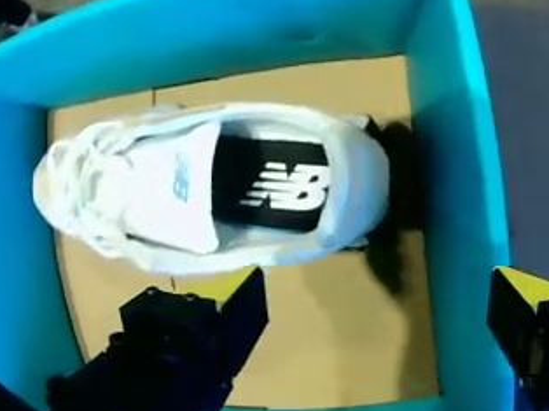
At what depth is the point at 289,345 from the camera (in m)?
0.288

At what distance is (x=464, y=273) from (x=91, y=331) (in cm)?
34.8

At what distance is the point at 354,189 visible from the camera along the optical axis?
0.494 ft

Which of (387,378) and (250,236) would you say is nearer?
(250,236)

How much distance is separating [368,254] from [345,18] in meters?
0.168

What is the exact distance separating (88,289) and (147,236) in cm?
18.9

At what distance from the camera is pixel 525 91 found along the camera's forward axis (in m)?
0.235

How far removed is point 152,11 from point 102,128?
74 millimetres

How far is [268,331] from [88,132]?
197mm

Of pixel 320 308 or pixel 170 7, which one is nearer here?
pixel 170 7

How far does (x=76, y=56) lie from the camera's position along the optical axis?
0.686 ft

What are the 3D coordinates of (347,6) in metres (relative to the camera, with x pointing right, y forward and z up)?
(0.035, 0.173, 0.106)

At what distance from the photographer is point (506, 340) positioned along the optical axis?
9.0 centimetres

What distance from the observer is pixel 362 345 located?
275 millimetres

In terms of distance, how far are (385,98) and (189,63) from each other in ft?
0.486

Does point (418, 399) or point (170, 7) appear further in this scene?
point (418, 399)

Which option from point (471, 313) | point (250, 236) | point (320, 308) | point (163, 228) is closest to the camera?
point (471, 313)

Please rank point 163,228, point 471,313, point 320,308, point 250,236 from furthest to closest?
point 320,308
point 250,236
point 163,228
point 471,313

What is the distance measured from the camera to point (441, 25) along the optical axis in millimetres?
142

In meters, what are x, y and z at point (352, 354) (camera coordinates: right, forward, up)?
(0.055, 0.277, -0.122)

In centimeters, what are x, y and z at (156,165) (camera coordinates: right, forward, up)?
(-6.6, 19.6, 1.9)

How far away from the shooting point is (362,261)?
0.884ft

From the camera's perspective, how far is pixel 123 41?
19.8cm
